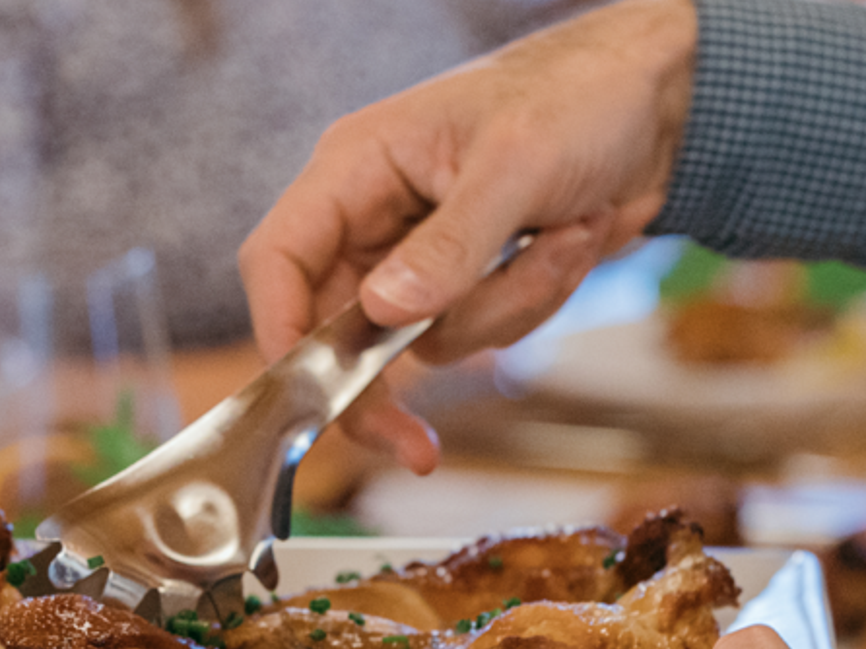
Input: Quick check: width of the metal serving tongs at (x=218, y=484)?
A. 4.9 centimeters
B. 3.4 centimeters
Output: A
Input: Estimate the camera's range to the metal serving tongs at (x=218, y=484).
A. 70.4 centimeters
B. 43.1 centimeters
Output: A
